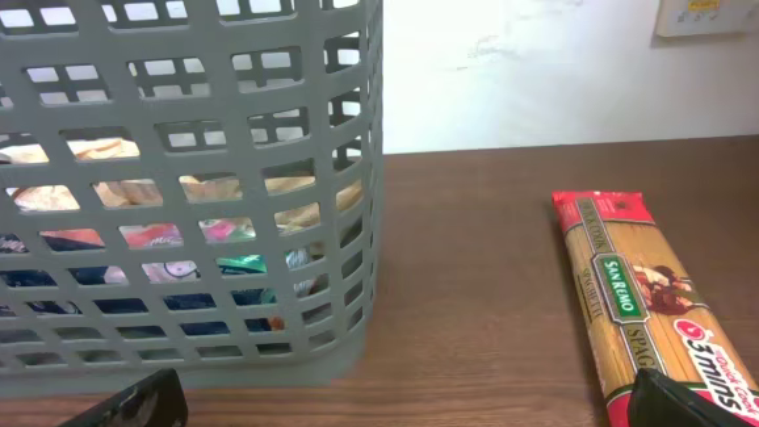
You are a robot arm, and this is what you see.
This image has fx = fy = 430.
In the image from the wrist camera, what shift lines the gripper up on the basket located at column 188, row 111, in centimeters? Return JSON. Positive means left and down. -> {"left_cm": 8, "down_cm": -5}
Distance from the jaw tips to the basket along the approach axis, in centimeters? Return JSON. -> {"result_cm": 9}
